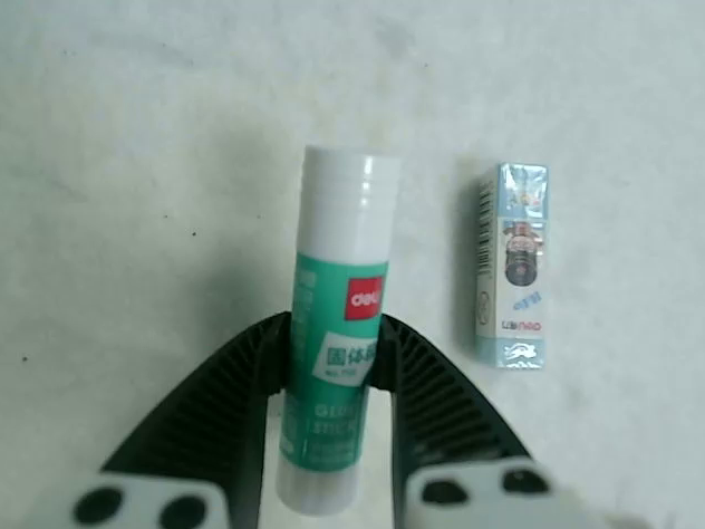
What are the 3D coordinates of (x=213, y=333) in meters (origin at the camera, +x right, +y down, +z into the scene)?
(-0.040, 0.020, 0.148)

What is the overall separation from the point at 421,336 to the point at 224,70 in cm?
10.2

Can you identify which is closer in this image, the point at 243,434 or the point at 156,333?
the point at 243,434

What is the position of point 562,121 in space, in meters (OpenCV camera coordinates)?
(0.070, -0.048, 0.166)

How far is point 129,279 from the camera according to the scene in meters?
0.15

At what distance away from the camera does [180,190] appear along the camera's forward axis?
15.1 cm

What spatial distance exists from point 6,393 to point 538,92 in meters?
0.18

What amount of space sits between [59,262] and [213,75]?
7.1cm

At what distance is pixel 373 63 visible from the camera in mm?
162

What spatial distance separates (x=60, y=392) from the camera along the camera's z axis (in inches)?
5.57

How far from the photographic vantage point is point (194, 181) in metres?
0.15

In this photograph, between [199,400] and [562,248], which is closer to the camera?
[199,400]

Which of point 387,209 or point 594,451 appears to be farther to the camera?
point 594,451

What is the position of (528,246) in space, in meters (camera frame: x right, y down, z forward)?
(0.051, -0.005, 0.145)

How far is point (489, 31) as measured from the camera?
16.8 centimetres

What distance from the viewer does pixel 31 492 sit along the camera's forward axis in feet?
0.45

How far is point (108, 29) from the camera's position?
15.5cm

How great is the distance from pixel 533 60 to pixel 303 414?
136 millimetres

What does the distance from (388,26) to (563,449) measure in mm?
145

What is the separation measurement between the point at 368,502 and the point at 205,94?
0.13 m

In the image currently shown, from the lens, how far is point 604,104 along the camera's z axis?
0.17 meters
